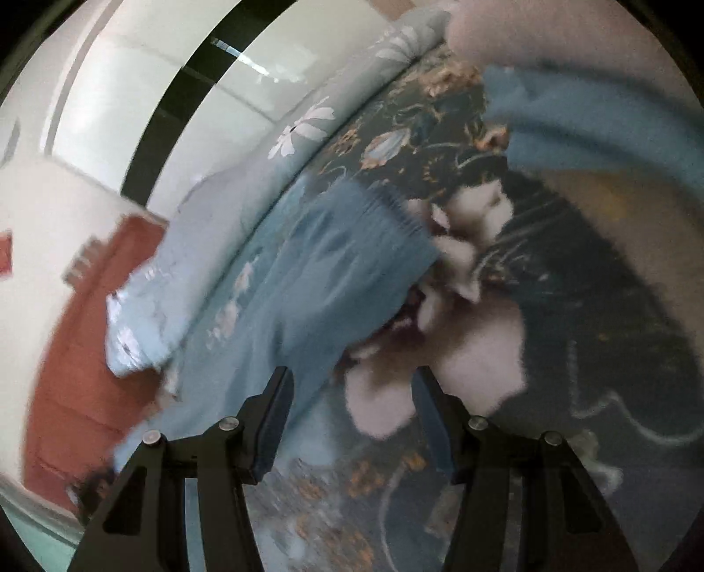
farther from lens, the spot at pixel (322,349) or the spot at pixel (425,349) = The spot at pixel (322,349)
farther from viewpoint the spot at pixel (289,135) vs the spot at pixel (141,166) = The spot at pixel (141,166)
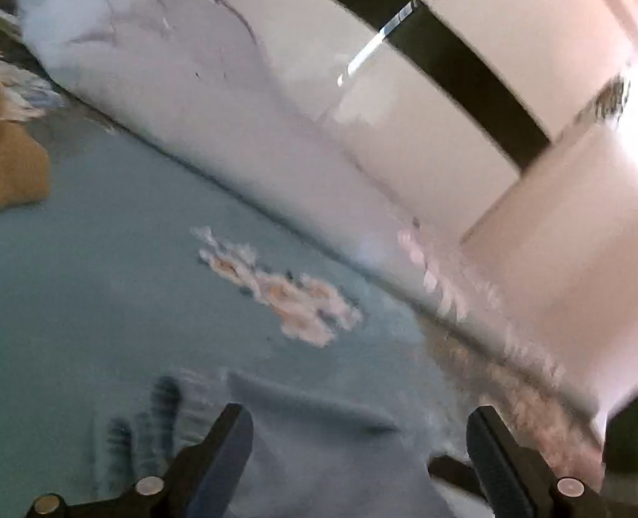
farther from lens, the spot at pixel (260,116) or the spot at pixel (104,382) = The spot at pixel (260,116)
farther from viewpoint the spot at pixel (190,460) vs the spot at pixel (519,15) = The spot at pixel (519,15)
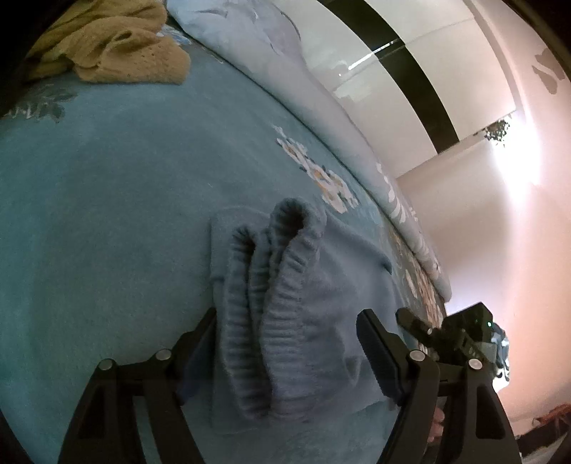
farther from lens, the spot at pixel (445,168) or the spot at pixel (183,83) = The spot at pixel (445,168)
farther from viewpoint the spot at pixel (163,169) vs the spot at pixel (102,196) = The spot at pixel (163,169)
